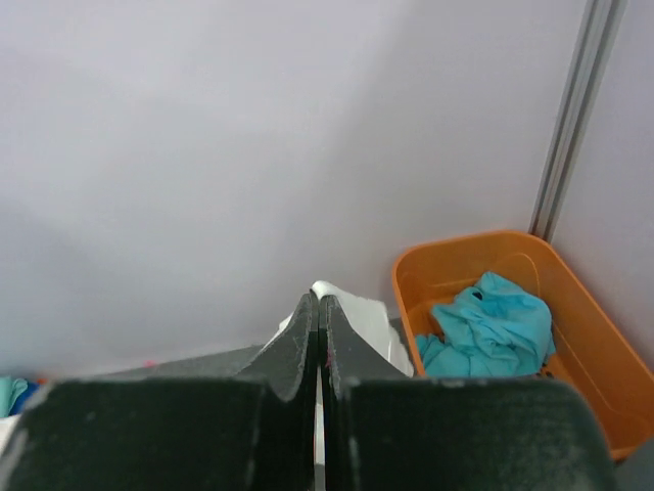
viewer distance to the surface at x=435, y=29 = 48.3 cm.
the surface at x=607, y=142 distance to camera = 52.8 cm.
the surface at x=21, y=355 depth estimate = 76.0 cm.
